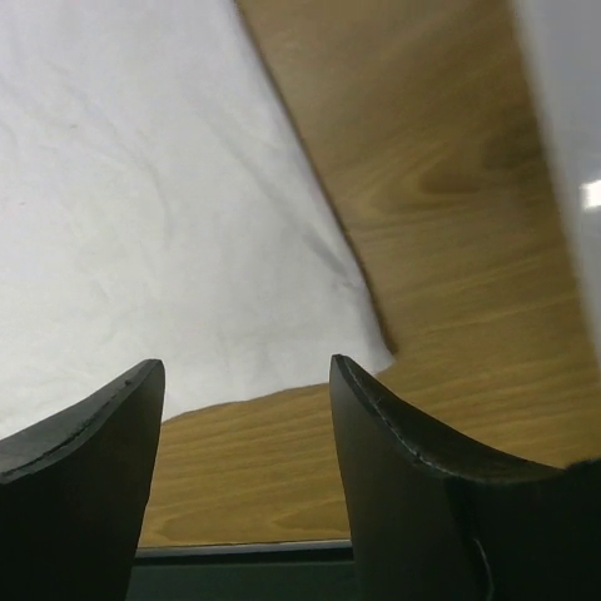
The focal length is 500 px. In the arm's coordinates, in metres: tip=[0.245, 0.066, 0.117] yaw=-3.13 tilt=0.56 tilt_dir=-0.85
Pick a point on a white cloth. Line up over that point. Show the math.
White cloth: at (92, 199)
Going straight down, the gripper lands at: (327, 264)
Offset right in the picture ≈ -0.126 m
Offset up in the picture ≈ 0.019 m
Picture right, in the arm's axes = (cos(yaw), sin(yaw)) = (cos(-3.13), sin(-3.13)) = (-1.000, -0.012)
Picture up, in the arm's axes = (-sin(yaw), cos(yaw)) = (0.012, -1.000)
Move = offset right · picture right + offset up · picture up = -0.126 · (-1.000, -0.012) + 0.019 · (0.012, -1.000) = (0.126, -0.017) m
New position = tip + move = (0.245, 0.066) + (0.126, -0.017) = (0.371, 0.049) m
Length of the move = √(0.126² + (-0.017)²) = 0.127 m
Lined up already (within 0.02 m)? 0.127 ≥ 0.02, so no
